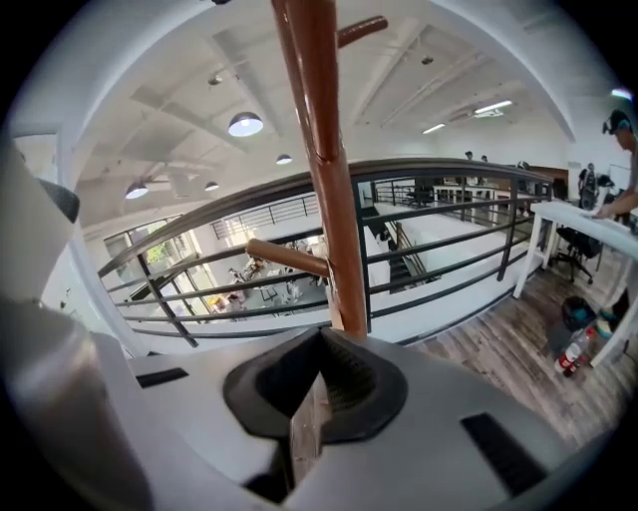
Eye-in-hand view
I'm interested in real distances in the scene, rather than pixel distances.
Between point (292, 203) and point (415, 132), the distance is 18 feet.
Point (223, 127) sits 9 feet from the camera.
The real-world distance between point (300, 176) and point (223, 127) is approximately 15 feet.
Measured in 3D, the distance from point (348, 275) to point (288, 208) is 20 feet.
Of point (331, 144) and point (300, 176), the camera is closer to point (331, 144).
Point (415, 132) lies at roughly 14 feet from the camera.
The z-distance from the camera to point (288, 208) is 19 feet.
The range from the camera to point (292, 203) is 19 feet.
